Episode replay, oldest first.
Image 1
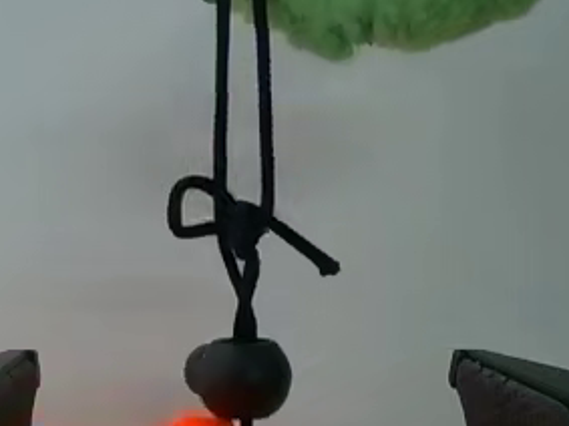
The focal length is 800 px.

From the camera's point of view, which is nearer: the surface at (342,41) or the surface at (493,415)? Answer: The surface at (493,415).
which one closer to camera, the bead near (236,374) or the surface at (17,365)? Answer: The surface at (17,365).
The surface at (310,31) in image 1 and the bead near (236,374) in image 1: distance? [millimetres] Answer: 63 millimeters.
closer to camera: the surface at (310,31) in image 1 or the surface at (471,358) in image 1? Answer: The surface at (471,358) in image 1.
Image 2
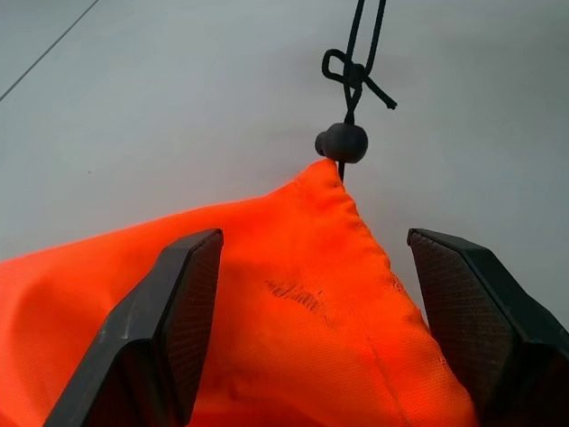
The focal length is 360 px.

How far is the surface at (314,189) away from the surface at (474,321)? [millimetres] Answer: 62 millimeters.
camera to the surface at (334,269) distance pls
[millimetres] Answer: 103 millimeters.
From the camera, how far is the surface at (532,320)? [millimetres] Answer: 62 millimeters.
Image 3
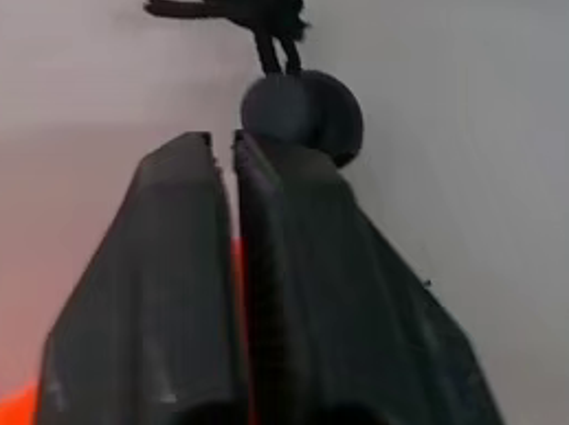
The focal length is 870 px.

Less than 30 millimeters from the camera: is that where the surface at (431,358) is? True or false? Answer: False.
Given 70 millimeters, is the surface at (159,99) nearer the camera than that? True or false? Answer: False.
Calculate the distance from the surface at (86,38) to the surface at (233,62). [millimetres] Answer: 24 millimeters.
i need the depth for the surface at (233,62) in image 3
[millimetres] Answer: 136 millimeters.
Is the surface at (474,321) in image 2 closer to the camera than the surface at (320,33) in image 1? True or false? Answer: True.
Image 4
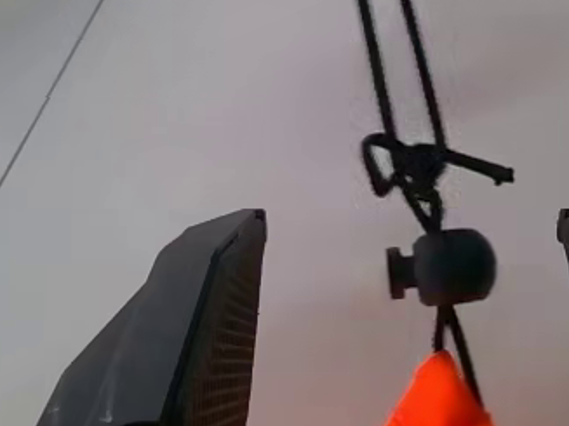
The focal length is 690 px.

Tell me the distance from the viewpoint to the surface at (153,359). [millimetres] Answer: 67 millimeters.
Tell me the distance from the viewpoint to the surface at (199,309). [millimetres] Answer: 71 millimeters.
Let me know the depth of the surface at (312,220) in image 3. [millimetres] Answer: 77 millimeters.
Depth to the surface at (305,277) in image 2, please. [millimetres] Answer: 103 millimeters.
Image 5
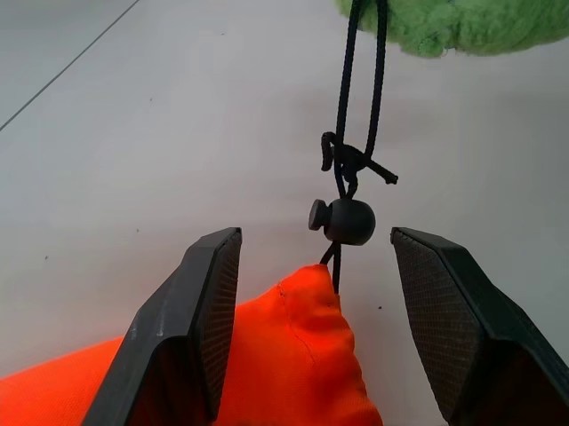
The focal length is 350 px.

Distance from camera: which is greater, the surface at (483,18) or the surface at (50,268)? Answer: The surface at (50,268).
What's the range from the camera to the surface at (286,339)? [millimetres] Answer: 104 millimeters.
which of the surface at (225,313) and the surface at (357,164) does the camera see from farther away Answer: The surface at (357,164).
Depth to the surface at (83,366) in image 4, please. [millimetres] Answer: 70 millimeters.
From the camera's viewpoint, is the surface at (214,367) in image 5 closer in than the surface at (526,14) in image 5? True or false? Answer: True.
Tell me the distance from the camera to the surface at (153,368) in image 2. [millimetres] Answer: 60 millimeters.
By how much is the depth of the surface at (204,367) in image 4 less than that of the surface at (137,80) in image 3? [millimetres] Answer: 65 millimeters.
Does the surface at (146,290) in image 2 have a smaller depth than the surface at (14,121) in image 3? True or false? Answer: True.
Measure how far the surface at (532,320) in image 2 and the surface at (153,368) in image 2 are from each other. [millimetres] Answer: 66 millimeters.
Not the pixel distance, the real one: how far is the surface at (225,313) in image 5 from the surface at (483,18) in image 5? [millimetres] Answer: 105 millimeters.
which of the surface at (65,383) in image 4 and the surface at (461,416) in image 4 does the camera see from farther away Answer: The surface at (461,416) in image 4.
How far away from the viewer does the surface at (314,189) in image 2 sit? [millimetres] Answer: 117 millimeters.
